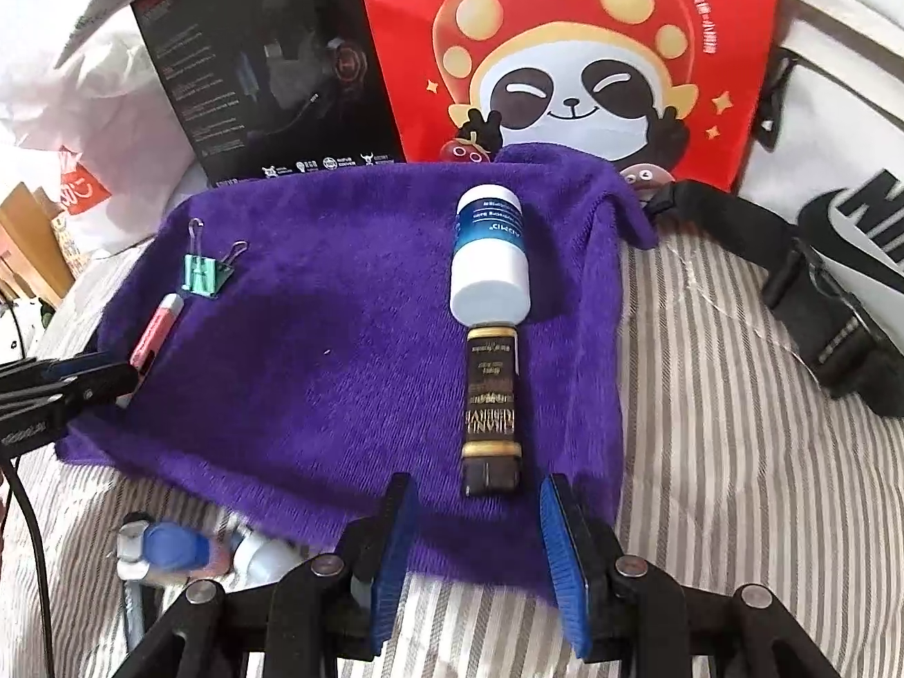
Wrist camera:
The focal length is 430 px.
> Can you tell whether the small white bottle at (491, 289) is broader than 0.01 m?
Yes
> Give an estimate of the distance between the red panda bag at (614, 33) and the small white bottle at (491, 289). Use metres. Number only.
0.158
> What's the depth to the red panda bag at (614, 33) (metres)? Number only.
0.161
